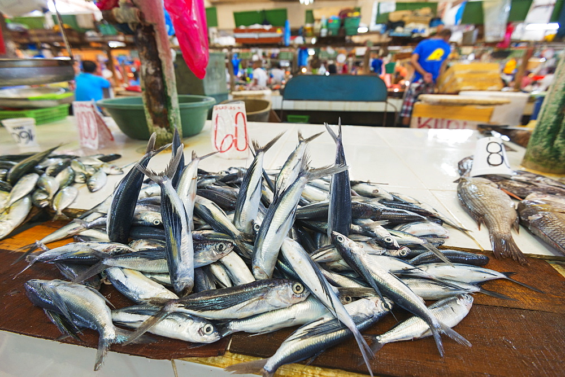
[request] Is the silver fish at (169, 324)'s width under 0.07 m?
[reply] Yep.
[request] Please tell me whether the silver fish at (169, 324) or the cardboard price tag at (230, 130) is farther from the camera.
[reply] cardboard price tag
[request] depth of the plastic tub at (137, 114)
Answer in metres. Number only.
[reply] 1.128
